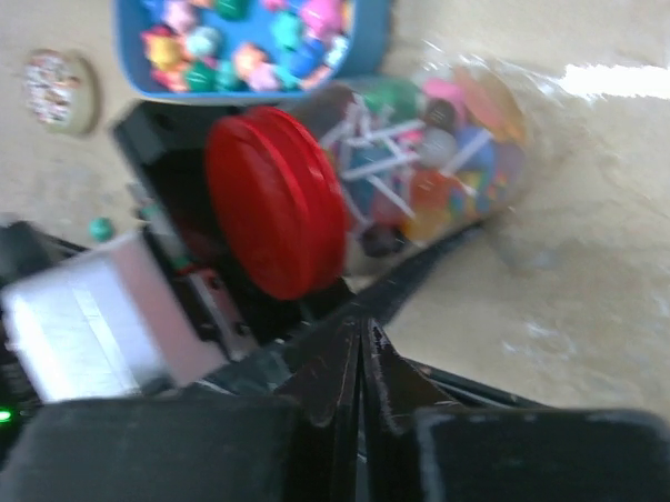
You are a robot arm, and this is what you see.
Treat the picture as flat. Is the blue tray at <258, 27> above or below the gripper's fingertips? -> above
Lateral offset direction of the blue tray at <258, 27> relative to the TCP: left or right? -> left
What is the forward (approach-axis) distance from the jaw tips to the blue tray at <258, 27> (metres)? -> 0.218
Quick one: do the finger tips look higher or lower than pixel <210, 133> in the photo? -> lower
